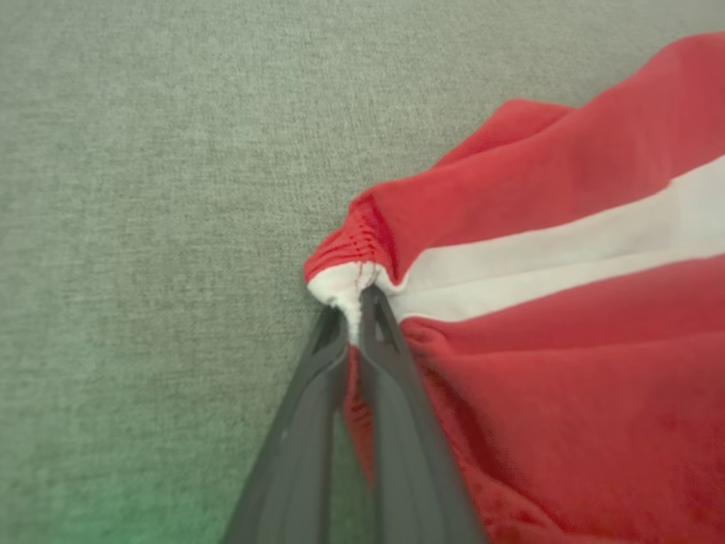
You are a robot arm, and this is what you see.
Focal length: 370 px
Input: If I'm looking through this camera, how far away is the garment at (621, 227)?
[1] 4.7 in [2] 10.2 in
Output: [1] 4.7 in
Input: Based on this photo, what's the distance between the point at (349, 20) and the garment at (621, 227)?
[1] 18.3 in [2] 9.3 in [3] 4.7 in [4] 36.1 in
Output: [3] 4.7 in
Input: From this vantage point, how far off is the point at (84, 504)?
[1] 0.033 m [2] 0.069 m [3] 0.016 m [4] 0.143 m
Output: [2] 0.069 m
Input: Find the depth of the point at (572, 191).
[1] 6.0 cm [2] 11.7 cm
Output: [2] 11.7 cm
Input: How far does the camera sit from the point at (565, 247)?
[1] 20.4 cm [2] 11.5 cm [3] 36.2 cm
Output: [2] 11.5 cm
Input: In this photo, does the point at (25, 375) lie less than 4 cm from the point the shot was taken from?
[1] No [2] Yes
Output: [1] No
